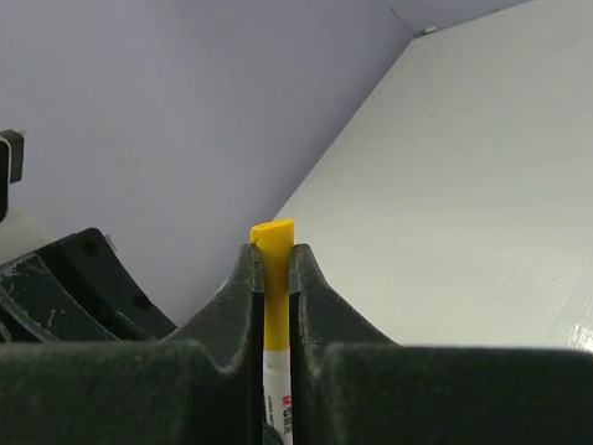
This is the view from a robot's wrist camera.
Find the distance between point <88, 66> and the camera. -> Point <88, 66> appears at a camera distance of 70.8 cm.
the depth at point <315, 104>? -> Point <315, 104> appears at a camera distance of 87.3 cm.
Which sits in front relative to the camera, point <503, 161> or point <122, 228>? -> Comparing how far point <503, 161> and point <122, 228> are from the camera, the nearer is point <503, 161>.
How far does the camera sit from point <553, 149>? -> The distance from the camera to point <553, 149> is 44.5 cm.
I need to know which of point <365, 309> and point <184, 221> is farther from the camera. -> Comparing point <184, 221> and point <365, 309>, the more distant object is point <184, 221>.
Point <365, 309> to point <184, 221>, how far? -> Measured in 3D, the distance from point <365, 309> to point <184, 221> is 41.0 cm.
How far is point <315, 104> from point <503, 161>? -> The Euclidean distance from point <315, 104> to point <503, 161> measures 45.1 cm.
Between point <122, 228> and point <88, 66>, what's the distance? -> The straight-line distance between point <122, 228> and point <88, 66> is 25.2 cm.
